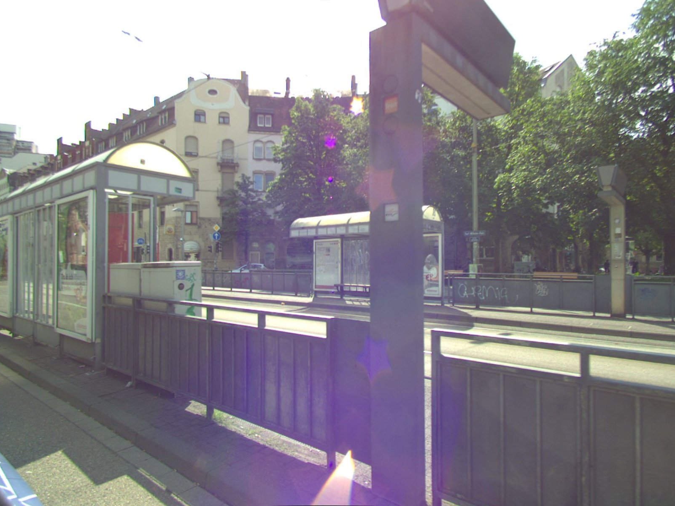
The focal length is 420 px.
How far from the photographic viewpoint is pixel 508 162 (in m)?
23.2

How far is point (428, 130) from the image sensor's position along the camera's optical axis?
2.28 metres

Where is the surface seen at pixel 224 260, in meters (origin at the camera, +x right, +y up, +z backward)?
(-11.86, -0.75, -43.72)

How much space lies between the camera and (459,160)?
860 inches

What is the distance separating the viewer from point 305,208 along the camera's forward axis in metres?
28.3

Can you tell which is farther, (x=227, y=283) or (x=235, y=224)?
(x=235, y=224)

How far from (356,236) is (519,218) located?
13.1 m

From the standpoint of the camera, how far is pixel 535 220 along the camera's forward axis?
24.3m

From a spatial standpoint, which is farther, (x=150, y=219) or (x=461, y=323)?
(x=461, y=323)

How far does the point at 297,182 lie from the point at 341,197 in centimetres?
332

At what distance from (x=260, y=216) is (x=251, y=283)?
23.4 metres

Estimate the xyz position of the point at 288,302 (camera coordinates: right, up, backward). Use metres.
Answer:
(-1.67, -1.62, -14.15)

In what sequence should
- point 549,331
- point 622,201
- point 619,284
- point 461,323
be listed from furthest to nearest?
point 622,201 → point 619,284 → point 461,323 → point 549,331

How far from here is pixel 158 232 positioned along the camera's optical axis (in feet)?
19.3

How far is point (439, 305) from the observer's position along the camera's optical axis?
12482mm

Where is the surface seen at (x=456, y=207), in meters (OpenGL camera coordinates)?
(6.81, 2.53, -24.25)

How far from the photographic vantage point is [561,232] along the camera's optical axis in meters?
22.8

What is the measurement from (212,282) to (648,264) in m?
62.6

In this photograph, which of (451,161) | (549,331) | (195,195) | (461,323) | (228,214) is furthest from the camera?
(228,214)

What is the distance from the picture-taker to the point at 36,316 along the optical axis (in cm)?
671

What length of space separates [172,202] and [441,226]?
26.7ft

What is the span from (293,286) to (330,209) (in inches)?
464
